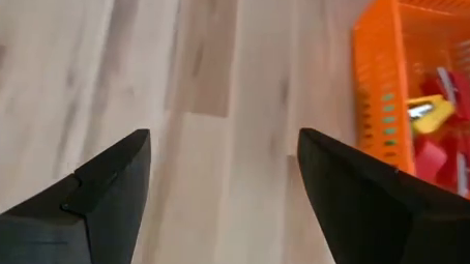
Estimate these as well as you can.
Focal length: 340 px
To face the orange basket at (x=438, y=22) head-on, the hand should translate 7.0 inches to the right and 0.4 inches up.
Moving straight along its axis, the tool tip reaches the level of the orange basket after 6.5 inches.
